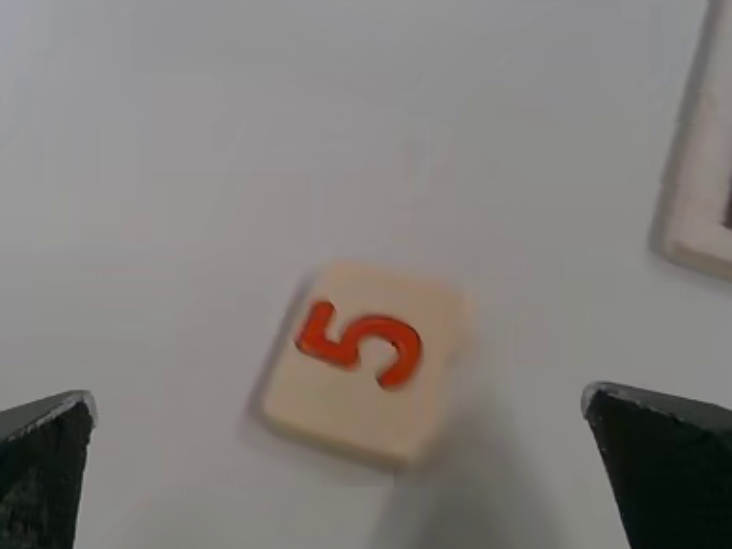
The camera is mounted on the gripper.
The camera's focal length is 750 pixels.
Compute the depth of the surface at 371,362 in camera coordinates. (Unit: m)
Approximately 0.125m
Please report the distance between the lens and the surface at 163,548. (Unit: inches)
Approximately 4.0in
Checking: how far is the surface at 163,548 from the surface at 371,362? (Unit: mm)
Approximately 45mm
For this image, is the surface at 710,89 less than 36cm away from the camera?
Yes
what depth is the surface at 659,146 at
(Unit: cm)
Approximately 16.3cm
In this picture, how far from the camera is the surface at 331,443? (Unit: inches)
Approximately 4.5in
